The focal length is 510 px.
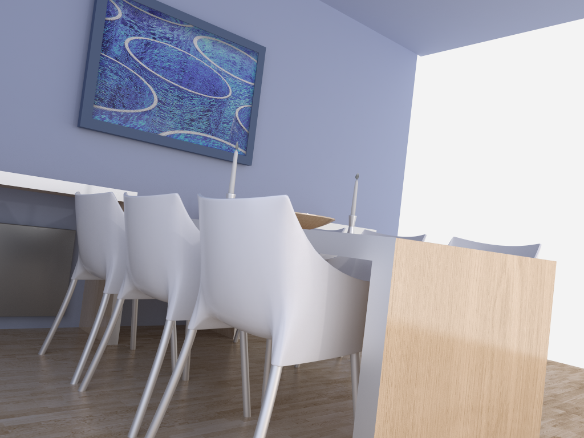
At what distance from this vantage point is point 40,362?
228cm

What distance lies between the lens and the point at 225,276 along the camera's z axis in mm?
1391

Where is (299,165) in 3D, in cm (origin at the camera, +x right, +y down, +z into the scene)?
(6, -44, 417)

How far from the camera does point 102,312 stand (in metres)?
2.12

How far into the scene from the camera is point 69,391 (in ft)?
6.39

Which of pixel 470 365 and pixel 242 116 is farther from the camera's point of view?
pixel 242 116

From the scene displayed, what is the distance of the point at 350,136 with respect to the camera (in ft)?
14.9

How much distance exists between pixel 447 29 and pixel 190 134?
2.58 meters

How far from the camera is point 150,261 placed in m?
1.78

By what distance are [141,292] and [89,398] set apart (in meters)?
0.43

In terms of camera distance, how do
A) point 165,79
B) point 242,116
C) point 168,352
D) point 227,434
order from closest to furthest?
point 227,434
point 168,352
point 165,79
point 242,116

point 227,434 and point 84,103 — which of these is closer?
point 227,434

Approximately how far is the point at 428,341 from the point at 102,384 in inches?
54.1

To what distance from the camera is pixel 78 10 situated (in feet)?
9.82

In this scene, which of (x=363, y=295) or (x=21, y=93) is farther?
(x=21, y=93)

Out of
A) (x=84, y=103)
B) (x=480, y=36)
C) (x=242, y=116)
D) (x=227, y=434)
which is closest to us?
(x=227, y=434)

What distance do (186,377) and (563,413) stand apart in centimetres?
182

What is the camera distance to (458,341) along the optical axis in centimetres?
151

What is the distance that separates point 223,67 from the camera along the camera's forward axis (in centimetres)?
358

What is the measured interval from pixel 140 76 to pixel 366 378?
101 inches

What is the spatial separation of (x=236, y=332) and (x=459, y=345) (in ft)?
6.22

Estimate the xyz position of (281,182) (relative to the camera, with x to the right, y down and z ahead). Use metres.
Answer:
(-0.08, -0.29, 4.06)

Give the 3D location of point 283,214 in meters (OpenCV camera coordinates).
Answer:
(-0.02, -0.01, 1.27)
